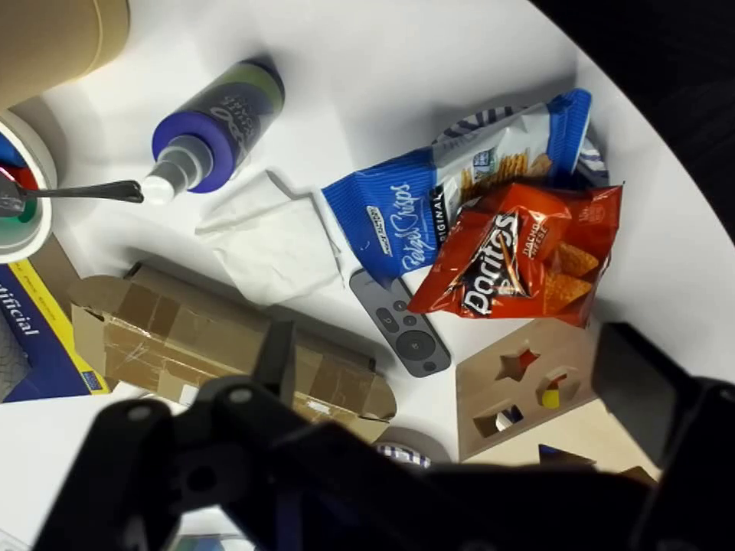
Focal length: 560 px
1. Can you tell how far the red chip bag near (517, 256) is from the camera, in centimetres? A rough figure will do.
41 centimetres
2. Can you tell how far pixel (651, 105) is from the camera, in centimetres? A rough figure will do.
116 centimetres
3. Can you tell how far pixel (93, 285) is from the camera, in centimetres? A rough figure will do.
49 centimetres
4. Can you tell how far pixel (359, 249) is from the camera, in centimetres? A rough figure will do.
44 centimetres
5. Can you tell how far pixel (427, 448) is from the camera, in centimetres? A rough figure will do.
64 centimetres
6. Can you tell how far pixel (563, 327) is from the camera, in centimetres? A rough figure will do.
50 centimetres
